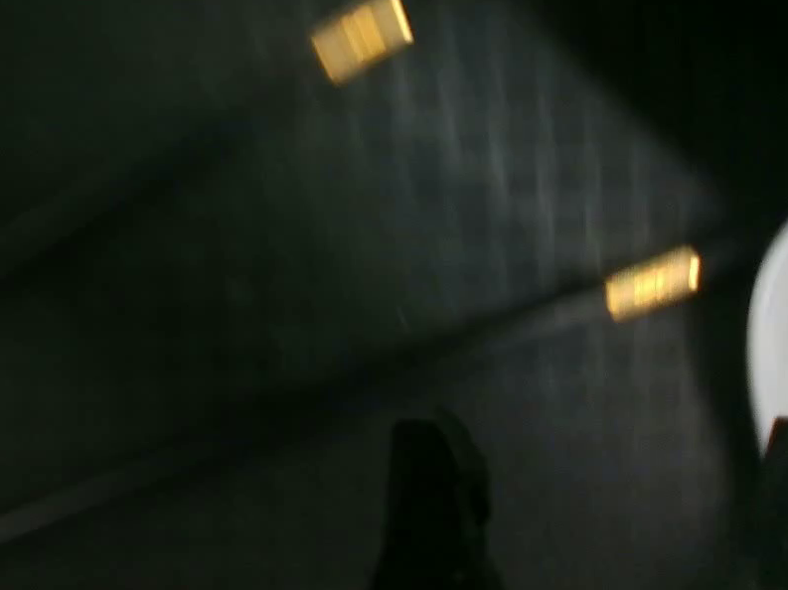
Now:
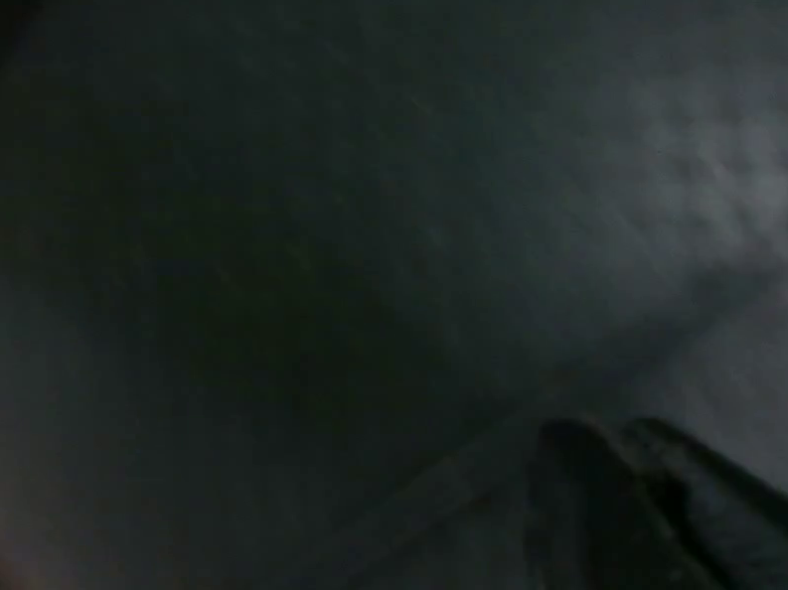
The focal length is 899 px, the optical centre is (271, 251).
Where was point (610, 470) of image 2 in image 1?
on the gripper
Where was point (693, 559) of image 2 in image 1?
on the gripper
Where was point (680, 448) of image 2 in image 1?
on the gripper
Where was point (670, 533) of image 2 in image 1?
on the gripper
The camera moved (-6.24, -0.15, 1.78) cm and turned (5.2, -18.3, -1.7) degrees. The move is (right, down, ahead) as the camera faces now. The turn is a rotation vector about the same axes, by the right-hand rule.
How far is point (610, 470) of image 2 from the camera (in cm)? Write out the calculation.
Same point in image 1: it moves with the camera, so can't triangulate
Depth by eye ~ 10.0 cm
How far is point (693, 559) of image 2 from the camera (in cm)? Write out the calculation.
Same point in image 1: it moves with the camera, so can't triangulate
Depth by eye ~ 9.1 cm
